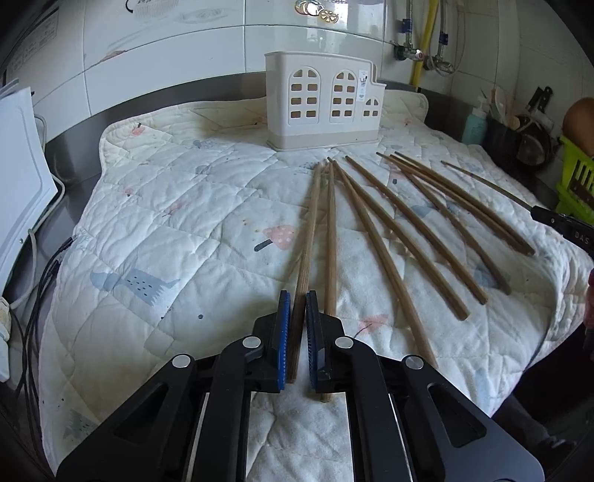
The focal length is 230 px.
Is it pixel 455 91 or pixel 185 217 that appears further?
pixel 455 91

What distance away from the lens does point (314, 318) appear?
0.09m

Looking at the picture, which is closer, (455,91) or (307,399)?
(307,399)

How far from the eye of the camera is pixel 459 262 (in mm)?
152

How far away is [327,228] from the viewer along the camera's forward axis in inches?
7.10

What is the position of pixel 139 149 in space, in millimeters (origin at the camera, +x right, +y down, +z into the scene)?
(-291, -165, 319)

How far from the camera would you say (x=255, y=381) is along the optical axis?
0.197ft

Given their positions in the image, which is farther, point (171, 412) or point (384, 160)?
point (384, 160)

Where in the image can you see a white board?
(19, 167)

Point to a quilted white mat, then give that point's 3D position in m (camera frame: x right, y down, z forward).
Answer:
(167, 223), at (-0.120, -0.015, 0.184)

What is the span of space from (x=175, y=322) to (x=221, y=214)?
0.347 ft

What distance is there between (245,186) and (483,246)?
0.25m

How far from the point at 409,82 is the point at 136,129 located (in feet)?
2.20

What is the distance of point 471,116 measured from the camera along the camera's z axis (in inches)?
16.92

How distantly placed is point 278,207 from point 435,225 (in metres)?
0.15

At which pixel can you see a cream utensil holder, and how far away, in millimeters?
[323,108], 279 millimeters

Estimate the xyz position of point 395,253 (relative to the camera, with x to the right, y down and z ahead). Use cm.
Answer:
(7.3, 1.1, 16.4)

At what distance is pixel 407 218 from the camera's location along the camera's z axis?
0.646ft

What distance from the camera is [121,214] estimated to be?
0.636 ft

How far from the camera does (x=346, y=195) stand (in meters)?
0.22
